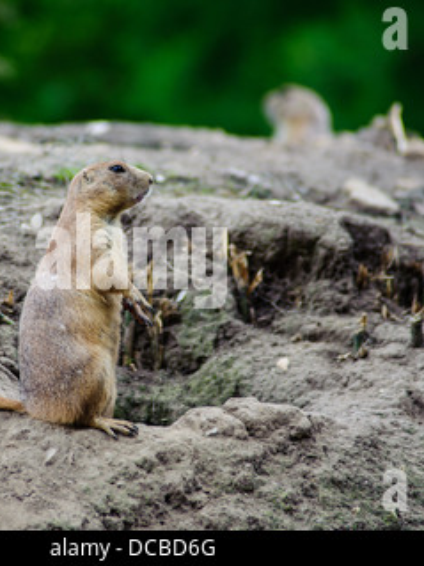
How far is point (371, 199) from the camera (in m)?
5.633
